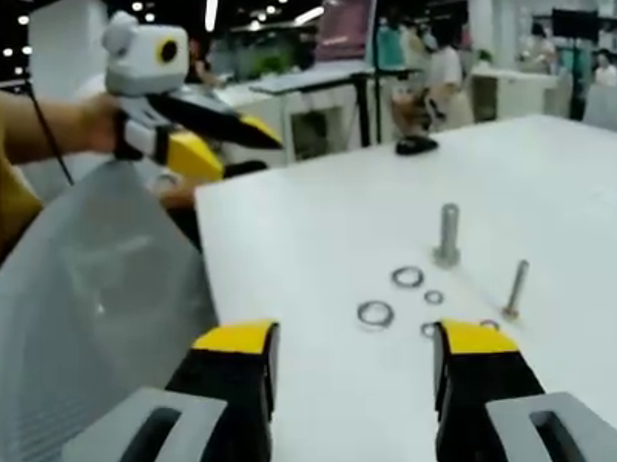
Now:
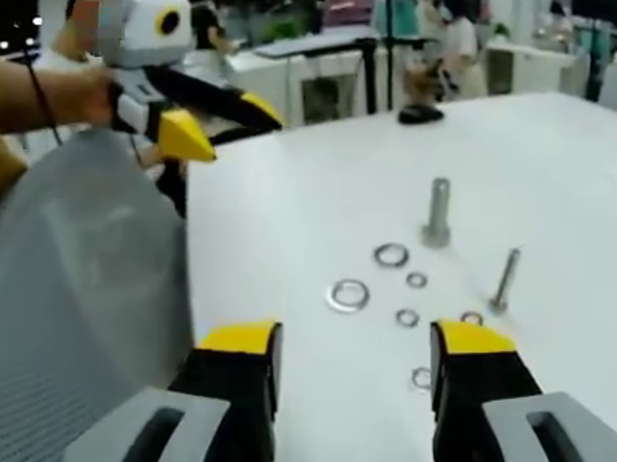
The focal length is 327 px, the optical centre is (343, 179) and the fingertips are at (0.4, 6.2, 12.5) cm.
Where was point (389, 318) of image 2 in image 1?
[412, 333]
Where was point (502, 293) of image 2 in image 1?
[513, 302]
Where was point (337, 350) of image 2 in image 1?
[368, 364]
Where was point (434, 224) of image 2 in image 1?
[444, 246]
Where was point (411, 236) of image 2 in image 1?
[423, 258]
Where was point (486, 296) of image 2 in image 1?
[499, 306]
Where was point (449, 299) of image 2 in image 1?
[465, 311]
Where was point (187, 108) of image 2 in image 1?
[193, 132]
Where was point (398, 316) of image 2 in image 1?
[421, 331]
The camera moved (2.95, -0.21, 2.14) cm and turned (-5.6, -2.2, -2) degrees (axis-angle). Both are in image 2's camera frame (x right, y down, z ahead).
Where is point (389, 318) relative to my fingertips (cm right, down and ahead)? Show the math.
In image 1: (412, 333)
Lens distortion: too large to triangulate
Depth by eye ≈ 23.7 cm
Right of the camera ≈ 3.5 cm
Down from the camera ≈ 10.8 cm
Offset = (right, down, depth) − fingertips = (3.5, 10.8, 23.7) − (0.4, 6.2, 12.5) = (3.1, 4.6, 11.2) cm
Would the fingertips close on that exact spot? no
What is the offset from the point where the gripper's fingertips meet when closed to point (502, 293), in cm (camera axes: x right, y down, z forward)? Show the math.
In image 1: (513, 302)
Lens distortion: too large to triangulate
Depth by eye ≈ 21.8 cm
Right of the camera ≈ 12.0 cm
Down from the camera ≈ 8.7 cm
Offset = (right, down, depth) − fingertips = (12.0, 8.7, 21.8) − (0.4, 6.2, 12.5) = (11.6, 2.5, 9.3) cm
Would the fingertips close on that exact spot? no
